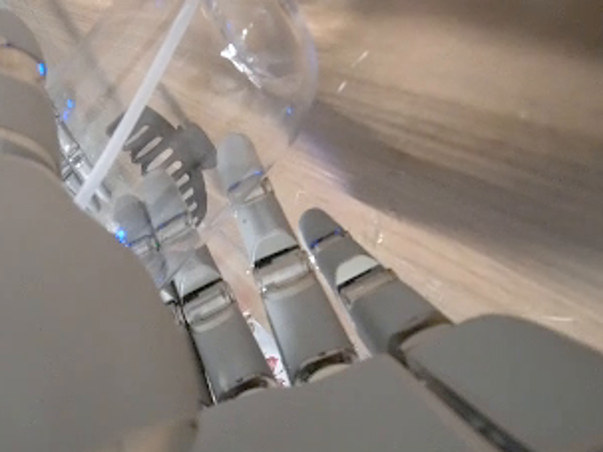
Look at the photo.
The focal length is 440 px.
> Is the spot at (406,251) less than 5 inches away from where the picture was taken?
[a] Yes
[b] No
[b]
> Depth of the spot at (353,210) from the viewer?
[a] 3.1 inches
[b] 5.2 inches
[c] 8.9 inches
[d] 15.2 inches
[c]
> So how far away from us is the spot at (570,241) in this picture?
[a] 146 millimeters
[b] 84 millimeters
[a]
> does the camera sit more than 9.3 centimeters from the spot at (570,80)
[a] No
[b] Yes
[b]
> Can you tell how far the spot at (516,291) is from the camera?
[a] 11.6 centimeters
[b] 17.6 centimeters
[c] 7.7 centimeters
[b]
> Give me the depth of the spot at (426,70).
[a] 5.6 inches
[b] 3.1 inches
[a]
